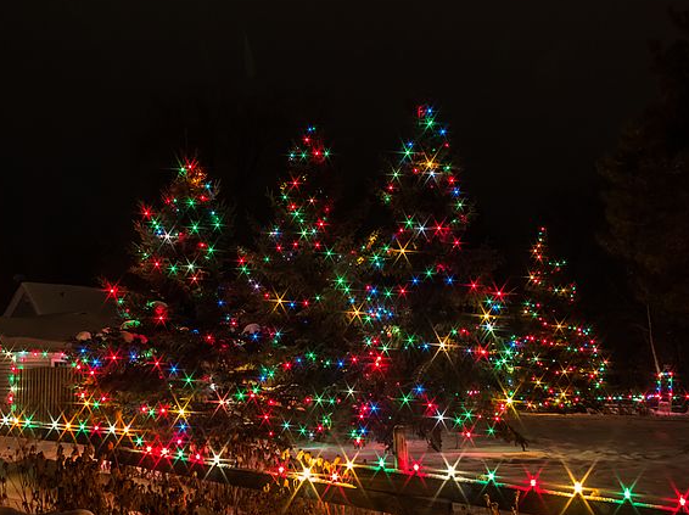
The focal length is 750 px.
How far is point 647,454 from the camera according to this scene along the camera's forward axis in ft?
46.9

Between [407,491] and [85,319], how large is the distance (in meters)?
21.3

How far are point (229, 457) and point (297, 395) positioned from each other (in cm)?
150

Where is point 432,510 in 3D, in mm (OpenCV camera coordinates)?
(693, 1994, 5870)

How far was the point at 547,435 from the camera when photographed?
19.4m

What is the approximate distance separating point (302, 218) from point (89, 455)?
16.5 feet

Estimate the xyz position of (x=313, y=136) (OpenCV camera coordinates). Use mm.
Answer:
(-550, -2076, 13135)

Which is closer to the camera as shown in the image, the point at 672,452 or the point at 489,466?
the point at 489,466

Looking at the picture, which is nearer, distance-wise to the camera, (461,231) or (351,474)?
(351,474)

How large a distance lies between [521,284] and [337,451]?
22.6 meters

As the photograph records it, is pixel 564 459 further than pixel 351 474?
Yes

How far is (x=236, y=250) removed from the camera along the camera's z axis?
12.9 m

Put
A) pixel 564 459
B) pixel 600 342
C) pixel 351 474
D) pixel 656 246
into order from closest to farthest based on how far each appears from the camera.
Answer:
1. pixel 351 474
2. pixel 564 459
3. pixel 656 246
4. pixel 600 342

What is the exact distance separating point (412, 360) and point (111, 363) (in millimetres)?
5033

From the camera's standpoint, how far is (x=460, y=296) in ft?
36.7

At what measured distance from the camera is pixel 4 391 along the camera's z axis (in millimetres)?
23497

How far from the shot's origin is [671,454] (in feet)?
47.0

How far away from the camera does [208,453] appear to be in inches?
398

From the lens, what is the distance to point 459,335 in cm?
1111

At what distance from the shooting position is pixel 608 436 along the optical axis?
18.8 m

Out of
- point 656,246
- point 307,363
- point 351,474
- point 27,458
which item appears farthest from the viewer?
point 656,246

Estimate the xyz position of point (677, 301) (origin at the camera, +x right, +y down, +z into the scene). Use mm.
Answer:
(7112, 963, 16689)

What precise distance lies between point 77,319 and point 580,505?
2300 centimetres
